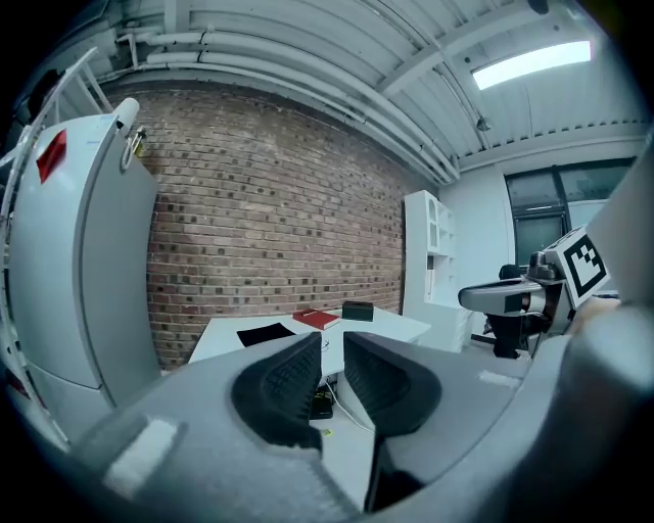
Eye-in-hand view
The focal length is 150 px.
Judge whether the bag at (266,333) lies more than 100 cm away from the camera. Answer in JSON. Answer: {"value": false}
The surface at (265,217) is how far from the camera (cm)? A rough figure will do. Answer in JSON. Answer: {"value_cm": 93}
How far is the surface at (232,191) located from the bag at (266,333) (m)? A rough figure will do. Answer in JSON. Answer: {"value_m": 0.85}
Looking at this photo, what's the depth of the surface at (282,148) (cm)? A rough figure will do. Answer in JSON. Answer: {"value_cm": 97}
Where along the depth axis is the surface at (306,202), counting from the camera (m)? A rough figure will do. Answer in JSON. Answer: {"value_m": 1.07}
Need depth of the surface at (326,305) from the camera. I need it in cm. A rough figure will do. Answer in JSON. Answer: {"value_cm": 116}
